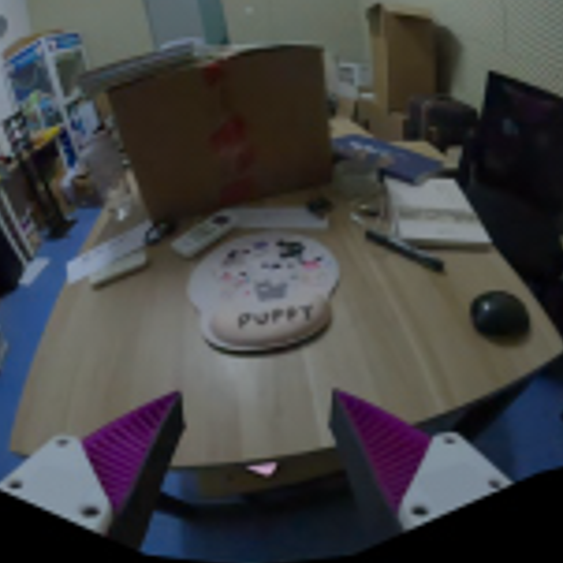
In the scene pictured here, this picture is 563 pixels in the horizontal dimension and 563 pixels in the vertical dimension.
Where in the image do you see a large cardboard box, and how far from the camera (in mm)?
(225,124), 561 mm

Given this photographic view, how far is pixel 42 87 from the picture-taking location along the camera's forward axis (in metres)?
2.186

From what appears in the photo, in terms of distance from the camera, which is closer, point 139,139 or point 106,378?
point 106,378

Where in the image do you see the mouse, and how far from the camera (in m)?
(501, 315), 0.355 m

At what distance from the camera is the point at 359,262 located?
505 mm

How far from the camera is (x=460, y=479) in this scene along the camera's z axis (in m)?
0.072

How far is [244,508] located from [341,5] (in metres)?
4.338

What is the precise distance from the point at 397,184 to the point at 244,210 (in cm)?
33.4

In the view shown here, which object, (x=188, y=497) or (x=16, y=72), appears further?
(x=16, y=72)

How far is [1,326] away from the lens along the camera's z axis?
145.8cm

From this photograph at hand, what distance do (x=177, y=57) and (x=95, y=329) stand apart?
0.510 metres

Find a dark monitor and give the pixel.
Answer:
(527,154)

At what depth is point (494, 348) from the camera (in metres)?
0.353

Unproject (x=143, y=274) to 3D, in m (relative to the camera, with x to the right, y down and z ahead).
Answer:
(-0.245, -0.012, 0.546)

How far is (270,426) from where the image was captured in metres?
0.325

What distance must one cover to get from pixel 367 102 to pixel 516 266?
1962mm

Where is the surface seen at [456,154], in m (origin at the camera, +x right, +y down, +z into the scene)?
(1.000, -0.691, 1.534)

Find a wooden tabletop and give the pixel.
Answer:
(169, 378)

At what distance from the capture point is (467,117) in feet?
5.073

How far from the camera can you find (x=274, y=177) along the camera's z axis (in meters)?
0.666

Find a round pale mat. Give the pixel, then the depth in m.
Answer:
(266, 296), 0.465 m

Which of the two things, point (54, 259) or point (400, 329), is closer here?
point (400, 329)
